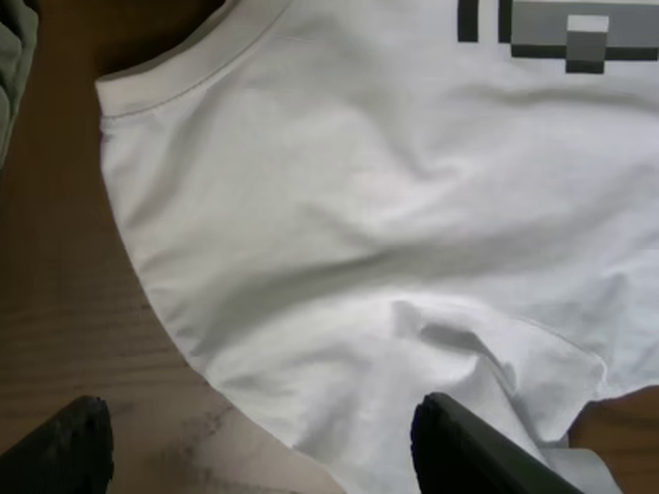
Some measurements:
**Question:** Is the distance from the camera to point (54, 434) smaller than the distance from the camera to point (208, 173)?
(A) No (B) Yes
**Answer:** B

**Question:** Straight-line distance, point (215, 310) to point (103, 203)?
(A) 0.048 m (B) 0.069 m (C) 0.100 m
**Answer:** B

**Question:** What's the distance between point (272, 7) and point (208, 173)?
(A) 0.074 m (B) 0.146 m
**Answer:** A

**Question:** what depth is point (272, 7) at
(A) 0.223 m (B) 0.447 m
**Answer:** A

